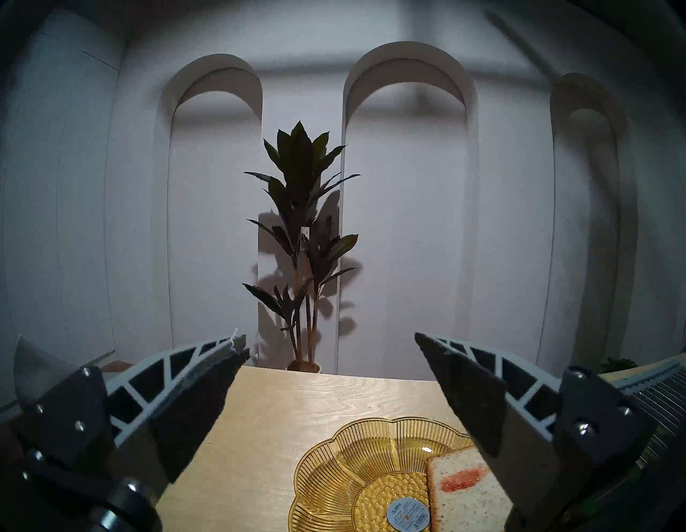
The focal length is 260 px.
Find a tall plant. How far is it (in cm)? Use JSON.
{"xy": [301, 158], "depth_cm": 119.6}
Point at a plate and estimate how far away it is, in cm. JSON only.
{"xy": [349, 479], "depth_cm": 24.0}
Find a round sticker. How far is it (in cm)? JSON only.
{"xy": [408, 514], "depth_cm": 19.8}
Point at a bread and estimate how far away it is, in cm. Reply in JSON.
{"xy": [475, 503], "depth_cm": 17.6}
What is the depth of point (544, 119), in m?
1.33
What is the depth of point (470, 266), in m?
1.52
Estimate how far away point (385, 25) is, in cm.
137.0
